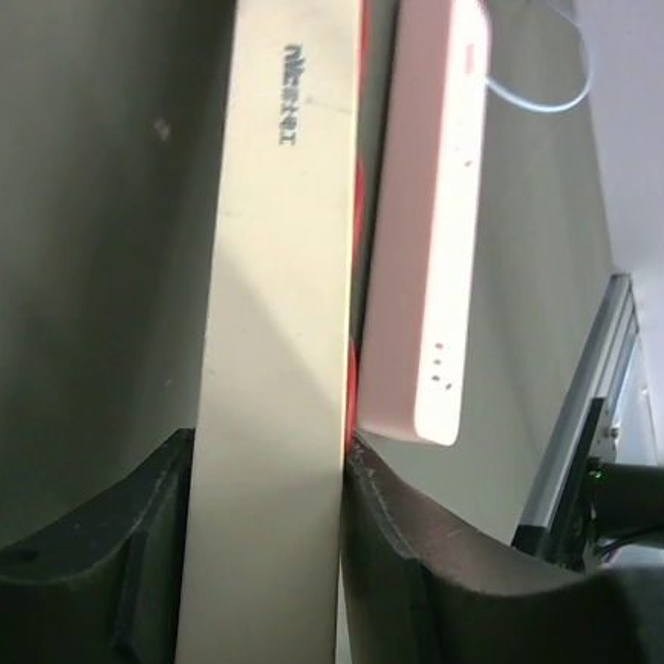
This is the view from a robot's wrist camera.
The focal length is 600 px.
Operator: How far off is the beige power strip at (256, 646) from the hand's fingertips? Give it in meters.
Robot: About 0.052 m from the beige power strip at (256, 646).
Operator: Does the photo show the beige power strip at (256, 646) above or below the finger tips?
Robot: In the photo, the beige power strip at (256, 646) is below the finger tips.
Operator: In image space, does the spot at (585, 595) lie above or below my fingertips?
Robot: The spot at (585, 595) appears below the fingertips in the 2D image.
